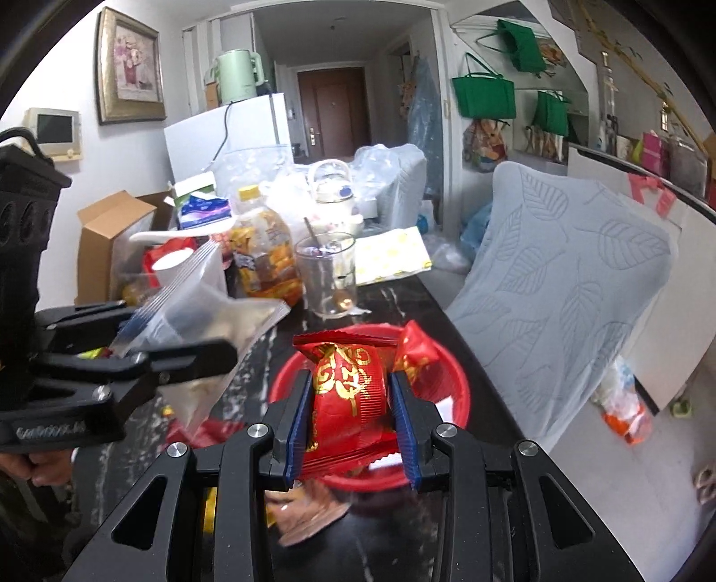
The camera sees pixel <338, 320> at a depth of 404 millimetres.
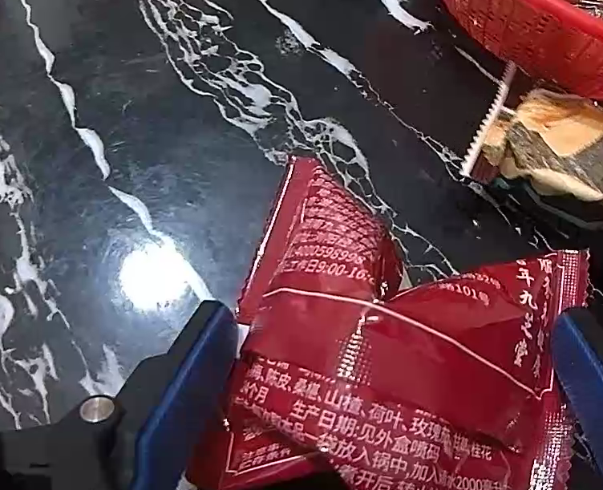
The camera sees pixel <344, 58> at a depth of 190 millimetres.
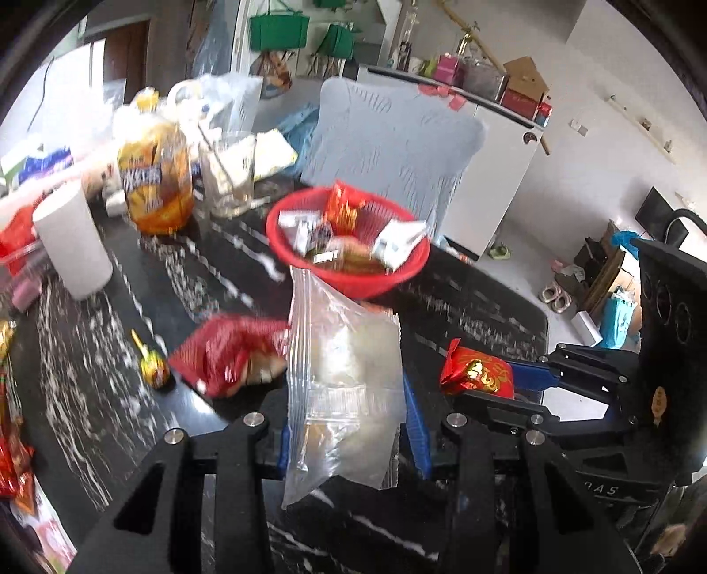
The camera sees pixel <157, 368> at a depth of 172 millimetres.
